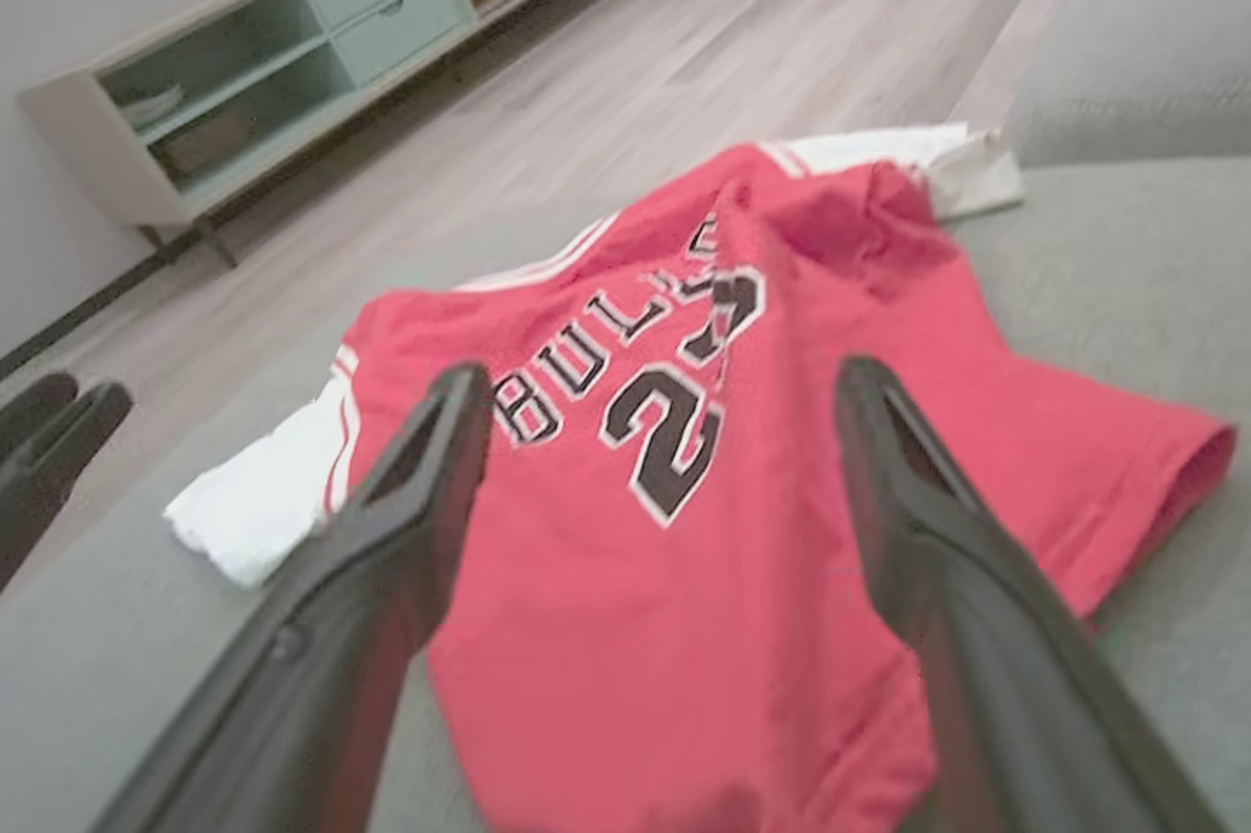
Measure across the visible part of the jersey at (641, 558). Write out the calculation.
Physical size ≈ 25.5 cm
Endpoints: (459, 757), (942, 230)
Apparent size = √((942 - 459)² + (757 - 230)²) = 715 px
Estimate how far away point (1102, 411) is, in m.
0.241
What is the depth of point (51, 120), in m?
1.863
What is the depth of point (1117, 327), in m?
0.296
